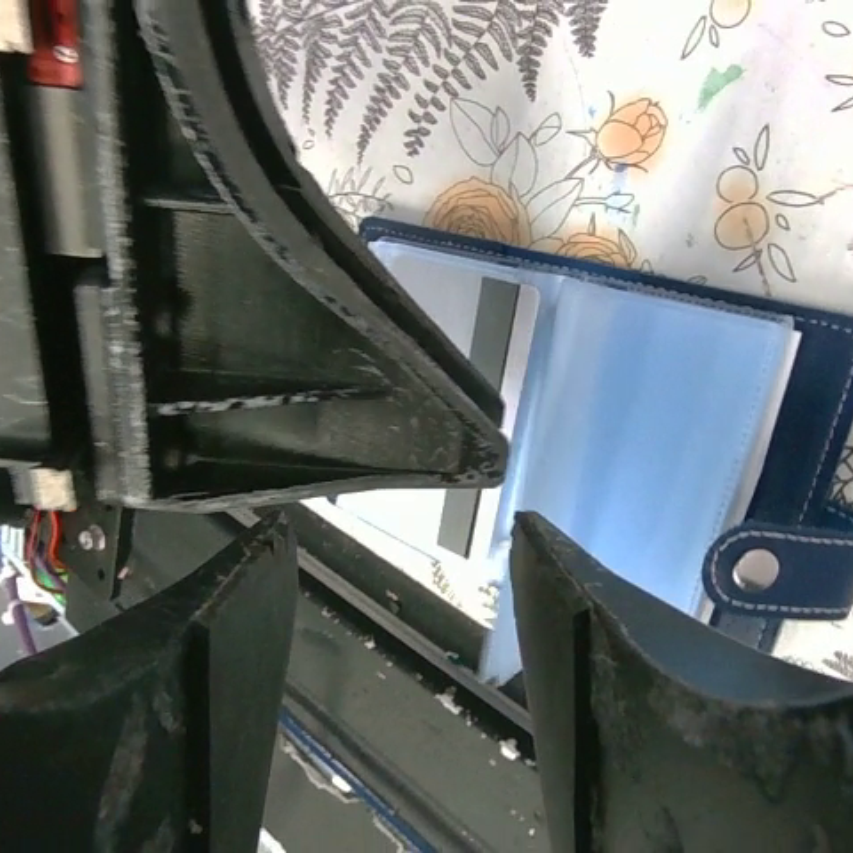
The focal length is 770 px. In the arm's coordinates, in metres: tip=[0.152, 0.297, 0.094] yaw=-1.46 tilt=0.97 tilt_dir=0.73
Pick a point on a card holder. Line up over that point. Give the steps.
Card holder: at (789, 560)
Going straight down, the gripper lands at: (589, 471)
Offset right in the image ≈ 0.054 m
Offset up in the image ≈ -0.011 m
Image right, in the arm's axes = (cos(yaw), sin(yaw)) = (cos(-1.46), sin(-1.46)) = (0.111, -0.994)
Image up, in the arm's axes = (-sin(yaw), cos(yaw)) = (0.994, 0.111)
Move = offset right * image right + offset up * image up = 0.054 * (0.111, -0.994) + (-0.011) * (0.994, 0.111) = (-0.005, -0.055) m
Target = tip + move = (0.152, 0.297) + (-0.005, -0.055) = (0.147, 0.242) m
Length of the move = sqrt((-0.005)^2 + (-0.055)^2) = 0.055 m
Lined up before the move (within 0.02 m)? 0.055 >= 0.02, so no
